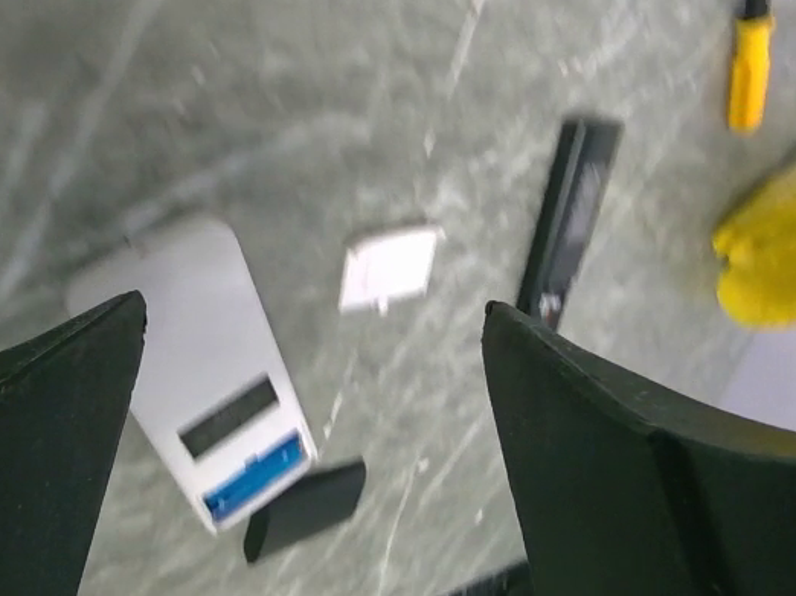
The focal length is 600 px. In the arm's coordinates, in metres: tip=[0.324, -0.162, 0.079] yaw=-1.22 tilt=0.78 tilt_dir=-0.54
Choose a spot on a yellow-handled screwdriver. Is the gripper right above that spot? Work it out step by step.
Yellow-handled screwdriver: pixel (754, 26)
Where the gripper would land: (220, 242)
Offset right in the image ≈ 0.343 m
Offset up in the image ≈ 0.051 m
Image right, in the arm's axes = (cos(yaw), sin(yaw)) = (cos(-1.22), sin(-1.22)) = (0.344, -0.939)
Image up, in the arm's axes = (-sin(yaw), cos(yaw)) = (0.939, 0.344)
Move = offset right × image right + offset up × image up = 0.343 × (0.344, -0.939) + 0.051 × (0.939, 0.344) = (0.166, -0.305) m
Target = tip + move = (0.324, -0.162) + (0.166, -0.305) = (0.490, -0.467) m
Length of the move = √(0.166² + (-0.305)²) = 0.347 m
Lined up (within 0.02 m)? 0.347 ≥ 0.02, so no
